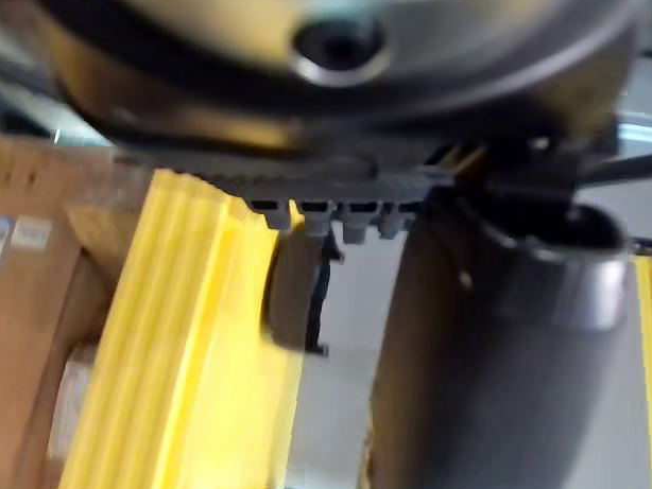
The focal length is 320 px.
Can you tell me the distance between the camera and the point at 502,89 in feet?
0.147

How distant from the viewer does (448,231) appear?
0.047 m

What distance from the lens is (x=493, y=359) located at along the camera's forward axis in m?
0.043

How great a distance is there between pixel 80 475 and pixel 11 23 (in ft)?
0.599

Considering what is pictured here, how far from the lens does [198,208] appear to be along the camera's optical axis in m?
0.168

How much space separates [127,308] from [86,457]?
7.1cm

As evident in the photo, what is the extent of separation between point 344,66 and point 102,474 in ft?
0.639

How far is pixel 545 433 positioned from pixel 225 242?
15.8 centimetres

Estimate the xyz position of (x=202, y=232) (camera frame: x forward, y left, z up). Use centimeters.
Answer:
(16.5, 6.3, 0.6)

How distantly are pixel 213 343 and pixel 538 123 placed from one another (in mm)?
165

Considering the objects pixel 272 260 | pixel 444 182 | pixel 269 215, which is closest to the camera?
pixel 444 182

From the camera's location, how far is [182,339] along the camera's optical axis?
154 mm

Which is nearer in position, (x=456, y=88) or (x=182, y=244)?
(x=456, y=88)

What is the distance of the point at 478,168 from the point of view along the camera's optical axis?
0.054 meters

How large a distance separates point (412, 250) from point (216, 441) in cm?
20.5

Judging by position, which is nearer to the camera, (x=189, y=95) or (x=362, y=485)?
(x=189, y=95)

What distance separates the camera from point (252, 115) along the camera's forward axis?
0.048 meters

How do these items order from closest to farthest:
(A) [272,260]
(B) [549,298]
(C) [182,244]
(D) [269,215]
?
(B) [549,298], (D) [269,215], (C) [182,244], (A) [272,260]

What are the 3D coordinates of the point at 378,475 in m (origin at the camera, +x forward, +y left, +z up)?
(0.062, -0.011, -0.047)

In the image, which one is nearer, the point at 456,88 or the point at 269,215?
the point at 456,88

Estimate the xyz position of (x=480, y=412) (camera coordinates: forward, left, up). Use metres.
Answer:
(0.045, -0.023, -0.025)

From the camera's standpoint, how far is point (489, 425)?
0.148 ft

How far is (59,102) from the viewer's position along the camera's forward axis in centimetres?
7.0
